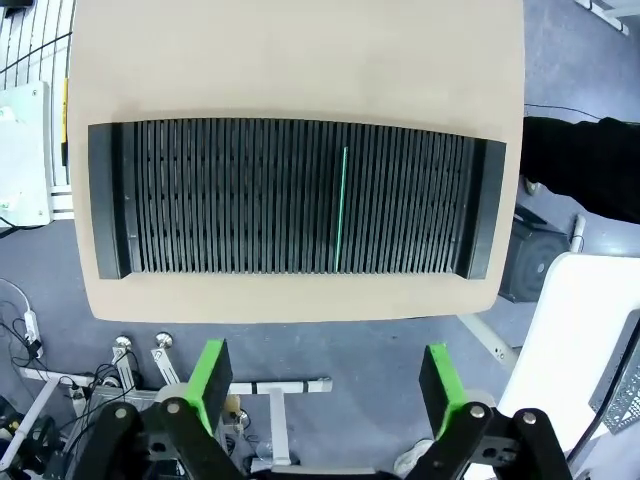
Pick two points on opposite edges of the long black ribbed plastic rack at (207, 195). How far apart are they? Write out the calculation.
Real size ≈ 17.7 cm
Edge pixels: (297, 120), (297, 272)
Size in the image = 272 - 120 = 152 px
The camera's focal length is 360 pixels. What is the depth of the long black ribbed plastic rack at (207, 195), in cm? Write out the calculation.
Distance = focal length · real size / size in the image = 360 · 17.7 / 152 = 41.9 cm
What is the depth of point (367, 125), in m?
0.39
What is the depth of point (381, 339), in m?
1.59
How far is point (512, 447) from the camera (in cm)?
7.8
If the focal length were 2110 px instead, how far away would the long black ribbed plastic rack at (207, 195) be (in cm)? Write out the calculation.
Distance = focal length · real size / size in the image = 2110 · 17.7 / 152 = 245.7 cm
